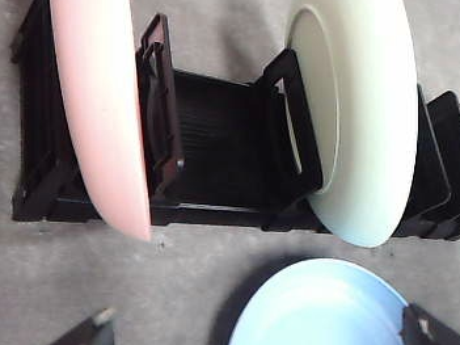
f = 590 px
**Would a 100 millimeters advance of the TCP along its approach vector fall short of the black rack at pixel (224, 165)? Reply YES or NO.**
YES

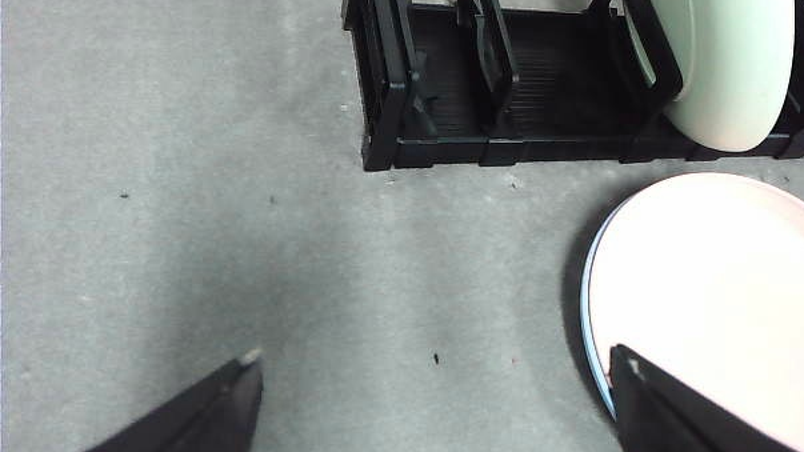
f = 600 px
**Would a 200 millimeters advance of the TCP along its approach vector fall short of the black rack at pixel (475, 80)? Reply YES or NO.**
YES

